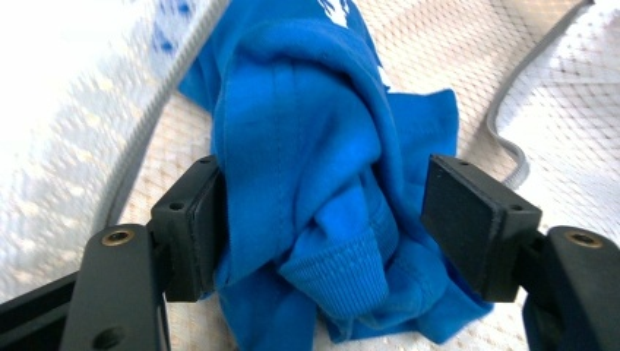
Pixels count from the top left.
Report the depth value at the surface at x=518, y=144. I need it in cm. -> 16.5cm
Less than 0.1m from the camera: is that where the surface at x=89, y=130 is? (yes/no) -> No
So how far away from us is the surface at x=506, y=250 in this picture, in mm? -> 63mm
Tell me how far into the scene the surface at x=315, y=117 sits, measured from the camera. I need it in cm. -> 7.6cm
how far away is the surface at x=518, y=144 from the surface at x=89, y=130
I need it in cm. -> 20.6cm
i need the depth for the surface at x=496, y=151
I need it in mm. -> 163mm
